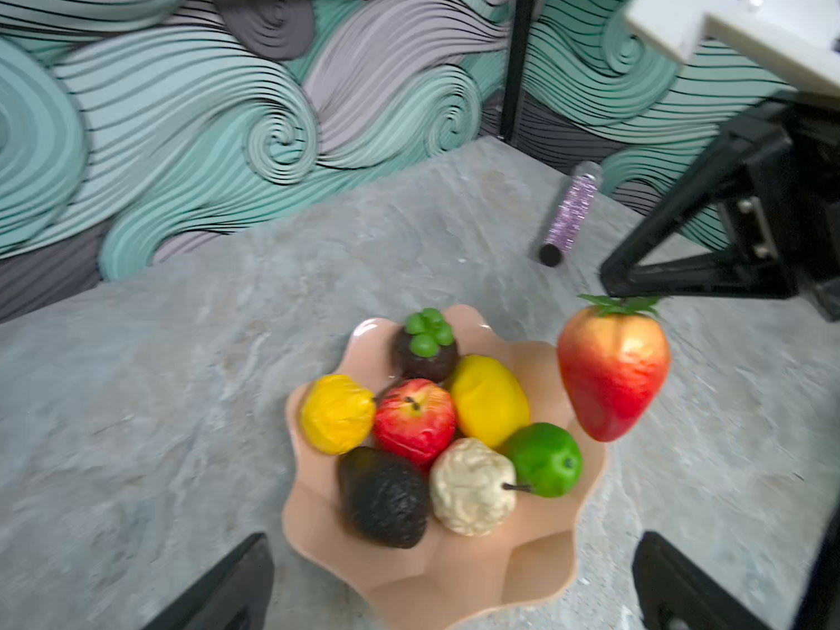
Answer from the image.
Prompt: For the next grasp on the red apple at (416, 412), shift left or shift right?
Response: left

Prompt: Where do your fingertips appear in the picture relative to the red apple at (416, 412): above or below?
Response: Below

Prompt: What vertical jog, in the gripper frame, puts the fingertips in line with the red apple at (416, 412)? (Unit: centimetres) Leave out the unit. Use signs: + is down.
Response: 10.0

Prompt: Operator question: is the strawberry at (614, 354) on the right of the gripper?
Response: Yes

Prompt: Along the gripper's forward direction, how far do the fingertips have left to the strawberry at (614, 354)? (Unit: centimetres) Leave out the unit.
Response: 10.5

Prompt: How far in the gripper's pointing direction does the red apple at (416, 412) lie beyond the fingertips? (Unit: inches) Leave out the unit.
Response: 7.1

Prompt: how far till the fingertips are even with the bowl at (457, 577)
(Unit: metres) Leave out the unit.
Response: 0.102

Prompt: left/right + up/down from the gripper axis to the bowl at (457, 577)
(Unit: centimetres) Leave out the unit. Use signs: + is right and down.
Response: 0.6, 17.3

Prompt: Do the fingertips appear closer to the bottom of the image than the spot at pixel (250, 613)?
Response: No

